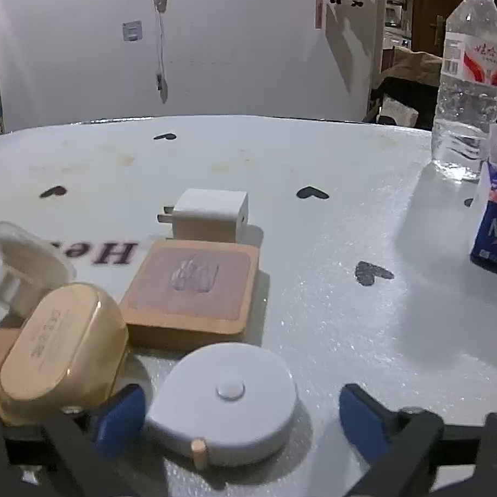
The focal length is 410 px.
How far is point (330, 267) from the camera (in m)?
0.237
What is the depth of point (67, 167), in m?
0.380
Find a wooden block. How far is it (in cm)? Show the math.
Location: (187, 297)
Endpoints: (127, 290), (251, 301)
Apparent size = √((251 − 127)² + (301 − 290)²) = 124 px
Actual size ≈ 6.1 cm
Depth = focal length × actual size ÷ apparent size = 410 × 6.1 ÷ 124 = 20.2 cm
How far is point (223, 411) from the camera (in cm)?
13.9
